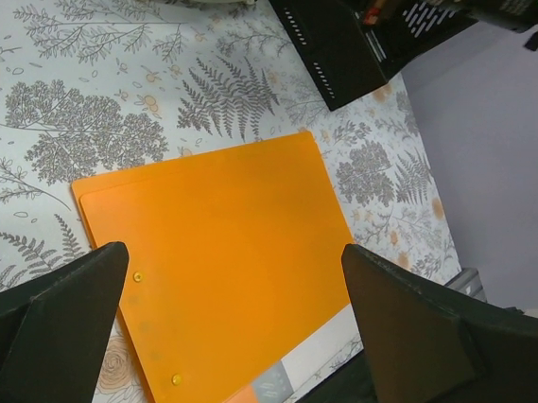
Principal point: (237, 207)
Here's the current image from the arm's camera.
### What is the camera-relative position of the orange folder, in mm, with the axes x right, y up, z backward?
(-2, -25, -366)

